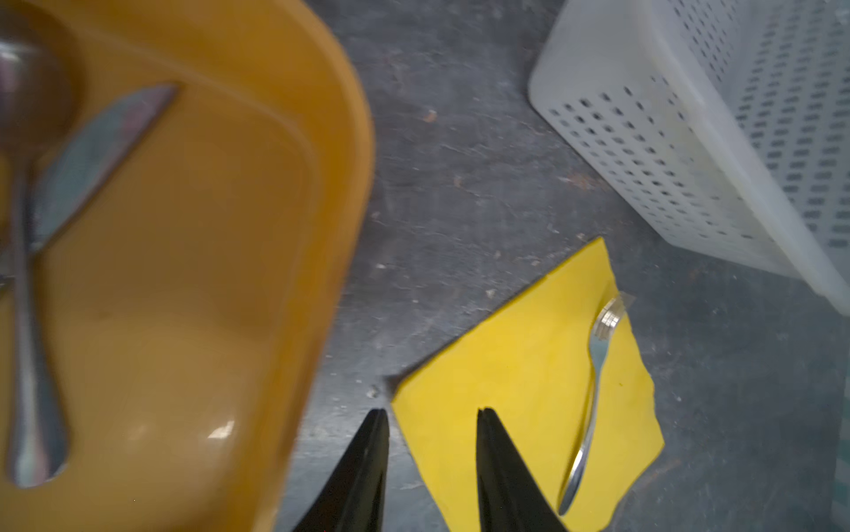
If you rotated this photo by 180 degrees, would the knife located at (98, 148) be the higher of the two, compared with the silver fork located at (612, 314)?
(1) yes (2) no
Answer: 2
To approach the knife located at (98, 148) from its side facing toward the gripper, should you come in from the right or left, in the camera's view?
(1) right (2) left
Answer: 1
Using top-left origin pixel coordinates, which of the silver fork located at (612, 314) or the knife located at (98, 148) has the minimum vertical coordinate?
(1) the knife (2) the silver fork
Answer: 1
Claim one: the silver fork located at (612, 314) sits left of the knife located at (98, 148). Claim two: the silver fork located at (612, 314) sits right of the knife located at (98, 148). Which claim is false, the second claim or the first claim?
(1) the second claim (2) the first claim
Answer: 2
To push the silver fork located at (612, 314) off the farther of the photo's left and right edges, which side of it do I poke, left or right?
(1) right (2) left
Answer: 1
